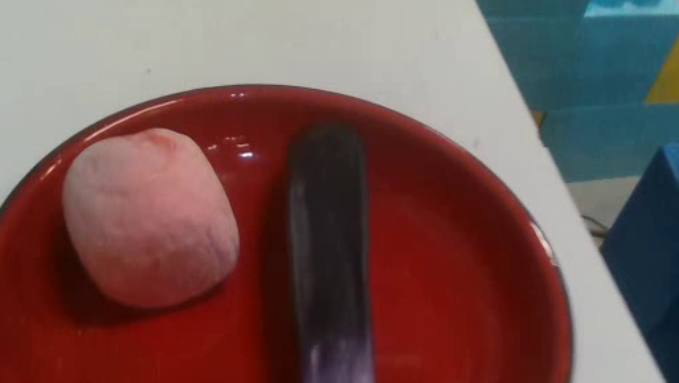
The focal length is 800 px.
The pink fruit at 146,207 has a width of 64 mm.
